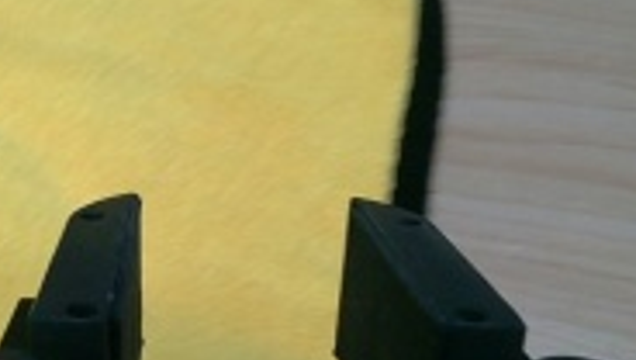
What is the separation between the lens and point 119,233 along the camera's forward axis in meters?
0.09

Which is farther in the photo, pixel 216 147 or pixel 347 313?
pixel 216 147

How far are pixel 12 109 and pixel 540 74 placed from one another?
14.8 centimetres

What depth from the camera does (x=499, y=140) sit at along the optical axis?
0.21m

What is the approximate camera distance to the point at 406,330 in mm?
82

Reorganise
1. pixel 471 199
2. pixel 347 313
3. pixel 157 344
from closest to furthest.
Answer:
1. pixel 347 313
2. pixel 157 344
3. pixel 471 199

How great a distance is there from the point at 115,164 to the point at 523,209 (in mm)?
100

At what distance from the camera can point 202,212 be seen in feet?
0.57

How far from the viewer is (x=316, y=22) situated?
229 mm

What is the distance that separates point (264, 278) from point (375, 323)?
7.7 cm

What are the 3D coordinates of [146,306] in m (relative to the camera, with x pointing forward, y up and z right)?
(0.154, -0.027, -0.036)

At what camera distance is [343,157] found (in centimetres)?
19.5

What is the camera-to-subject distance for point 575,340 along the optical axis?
17.1 centimetres

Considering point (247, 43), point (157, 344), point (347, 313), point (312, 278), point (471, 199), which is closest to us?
point (347, 313)

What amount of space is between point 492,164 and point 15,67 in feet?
0.42

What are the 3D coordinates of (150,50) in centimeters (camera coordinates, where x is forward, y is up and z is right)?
(21.0, 3.7, -4.7)

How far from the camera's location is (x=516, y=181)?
0.20m

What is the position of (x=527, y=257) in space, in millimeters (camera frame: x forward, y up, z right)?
(184, -18, 47)

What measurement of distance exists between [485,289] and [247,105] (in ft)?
0.42

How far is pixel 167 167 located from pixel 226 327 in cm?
4.7

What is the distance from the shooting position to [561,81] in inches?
9.03

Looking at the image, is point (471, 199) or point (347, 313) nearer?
point (347, 313)

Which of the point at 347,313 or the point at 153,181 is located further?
the point at 153,181
